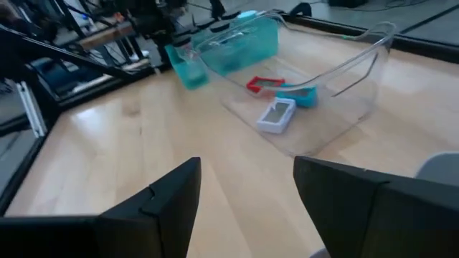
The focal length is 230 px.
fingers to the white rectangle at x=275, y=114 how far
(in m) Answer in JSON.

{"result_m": 0.241}

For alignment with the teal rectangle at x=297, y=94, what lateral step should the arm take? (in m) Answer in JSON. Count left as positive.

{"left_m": -0.096}

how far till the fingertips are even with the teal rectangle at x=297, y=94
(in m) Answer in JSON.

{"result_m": 0.262}

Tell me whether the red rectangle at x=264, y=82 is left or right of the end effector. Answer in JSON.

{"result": "right"}

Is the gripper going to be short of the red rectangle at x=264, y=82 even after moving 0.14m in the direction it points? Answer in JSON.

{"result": true}

